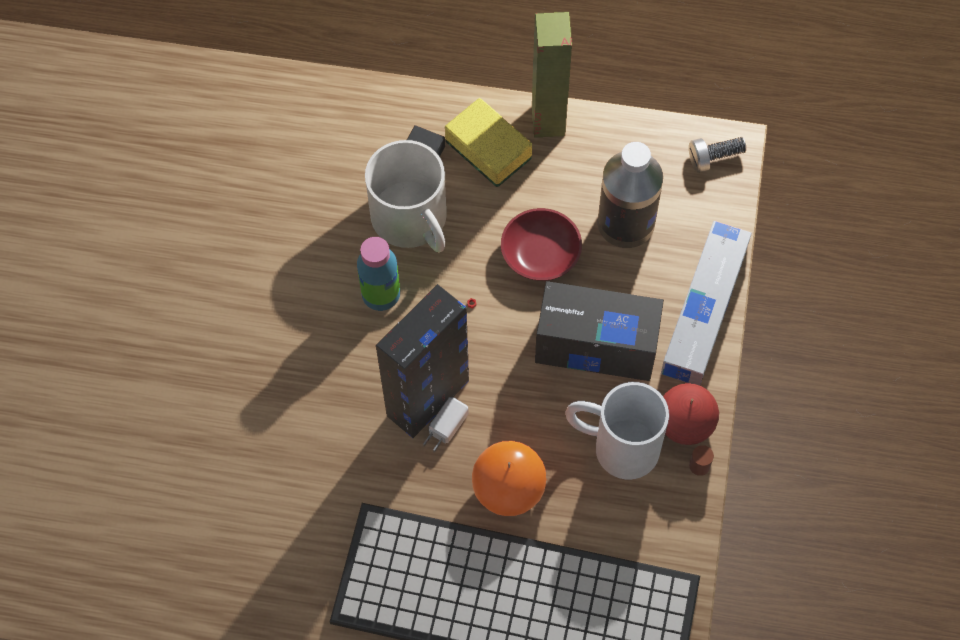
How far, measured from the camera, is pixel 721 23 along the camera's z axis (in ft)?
10.190

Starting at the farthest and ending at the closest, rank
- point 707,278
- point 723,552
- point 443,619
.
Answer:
point 723,552, point 707,278, point 443,619

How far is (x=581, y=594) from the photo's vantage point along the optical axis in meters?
1.704

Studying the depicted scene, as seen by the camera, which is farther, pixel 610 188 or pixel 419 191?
pixel 419 191

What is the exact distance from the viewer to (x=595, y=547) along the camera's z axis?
1.742 m

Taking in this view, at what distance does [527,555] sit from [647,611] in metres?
0.134

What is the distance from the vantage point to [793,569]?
8.729ft

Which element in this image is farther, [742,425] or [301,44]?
[301,44]

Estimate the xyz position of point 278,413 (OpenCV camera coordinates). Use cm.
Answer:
(-21.7, 10.1, 180.9)

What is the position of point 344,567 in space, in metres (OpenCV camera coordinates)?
(-0.139, 0.254, 1.722)

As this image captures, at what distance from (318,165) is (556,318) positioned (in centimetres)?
36.3

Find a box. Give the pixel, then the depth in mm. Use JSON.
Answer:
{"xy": [551, 73], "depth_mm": 1834}

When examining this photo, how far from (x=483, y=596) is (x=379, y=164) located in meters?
0.495

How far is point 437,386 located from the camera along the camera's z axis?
1.745 metres

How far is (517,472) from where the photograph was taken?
170.4 centimetres

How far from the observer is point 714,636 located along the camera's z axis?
2616mm

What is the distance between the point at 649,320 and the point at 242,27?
1574mm

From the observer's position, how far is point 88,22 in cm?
311.9

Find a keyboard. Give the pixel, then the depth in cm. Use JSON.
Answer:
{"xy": [500, 586], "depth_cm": 171.1}
